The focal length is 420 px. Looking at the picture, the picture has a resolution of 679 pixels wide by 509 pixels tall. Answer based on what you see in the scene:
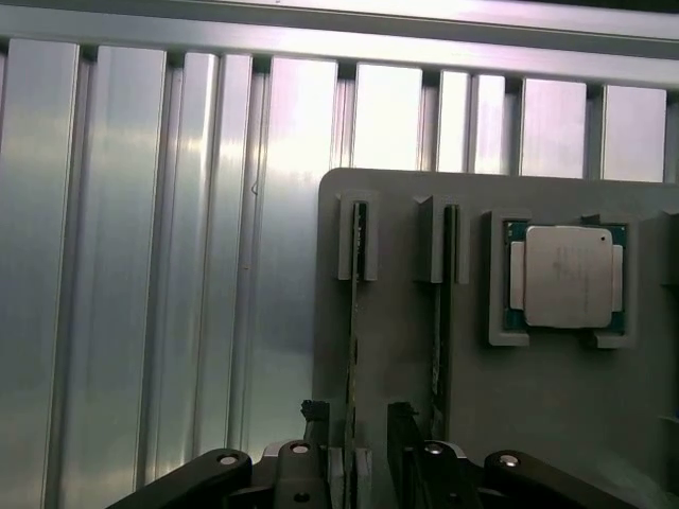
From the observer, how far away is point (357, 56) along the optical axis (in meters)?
0.195

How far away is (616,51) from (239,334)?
0.741 feet

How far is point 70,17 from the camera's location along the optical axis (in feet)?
0.626

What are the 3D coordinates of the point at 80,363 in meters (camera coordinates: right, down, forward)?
(-0.116, 0.046, 0.185)

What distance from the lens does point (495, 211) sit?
178mm

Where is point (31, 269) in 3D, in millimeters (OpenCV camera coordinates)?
(-138, 5, 185)

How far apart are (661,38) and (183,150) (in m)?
0.236

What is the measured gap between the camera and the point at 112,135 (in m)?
0.190

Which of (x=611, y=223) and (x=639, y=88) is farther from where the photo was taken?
(x=639, y=88)

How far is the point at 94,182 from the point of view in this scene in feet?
0.618

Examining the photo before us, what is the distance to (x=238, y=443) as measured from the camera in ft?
0.613

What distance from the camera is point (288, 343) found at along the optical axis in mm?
188

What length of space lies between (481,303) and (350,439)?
81 mm

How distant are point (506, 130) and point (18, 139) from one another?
0.226m

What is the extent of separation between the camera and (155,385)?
0.187 metres

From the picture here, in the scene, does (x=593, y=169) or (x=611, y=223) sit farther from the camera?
(x=593, y=169)

